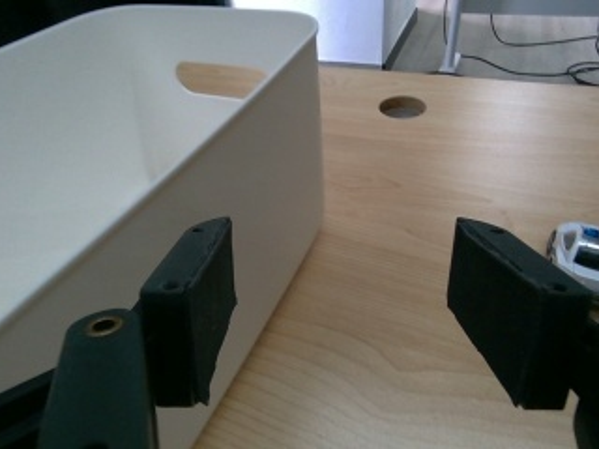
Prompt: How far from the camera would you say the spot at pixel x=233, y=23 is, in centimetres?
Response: About 25.6 centimetres

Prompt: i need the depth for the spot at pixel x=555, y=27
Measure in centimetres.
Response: About 204.8 centimetres

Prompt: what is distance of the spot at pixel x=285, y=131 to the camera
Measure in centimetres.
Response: About 20.6 centimetres

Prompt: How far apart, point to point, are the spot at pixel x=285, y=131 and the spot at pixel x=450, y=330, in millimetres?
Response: About 151 millimetres

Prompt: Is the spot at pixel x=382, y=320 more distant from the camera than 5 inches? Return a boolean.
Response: True

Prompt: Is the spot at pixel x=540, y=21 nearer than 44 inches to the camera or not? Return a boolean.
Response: False

